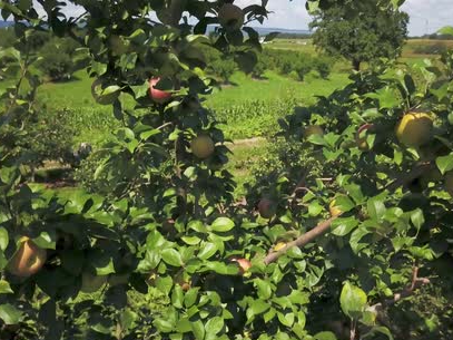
[INFO] the yellow apple at pixel (414, 129) aperture needed (metres): 0.08
[INFO] width across the bare branch at pixel (301, 241) (metres): 0.02
[INFO] the tree branch at pixel (328, 222) → the bare branch at pixel (301, 241) length (metres): 0.10
[INFO] the bare branch at pixel (301, 241) camera range (metres): 1.55
